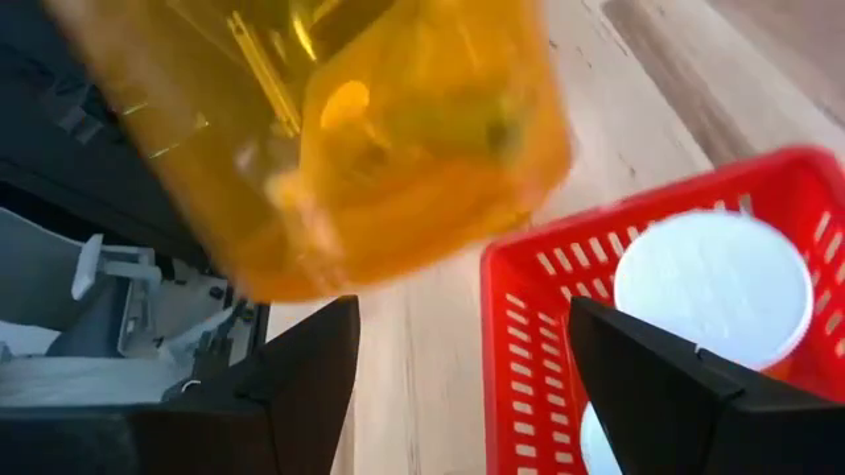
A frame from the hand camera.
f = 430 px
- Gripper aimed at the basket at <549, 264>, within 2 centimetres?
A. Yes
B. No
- B
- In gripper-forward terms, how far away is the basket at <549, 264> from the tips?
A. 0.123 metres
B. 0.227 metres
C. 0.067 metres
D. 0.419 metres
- C
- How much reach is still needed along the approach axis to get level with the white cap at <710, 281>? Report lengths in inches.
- 0.2 inches
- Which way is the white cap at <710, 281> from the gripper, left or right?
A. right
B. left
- A
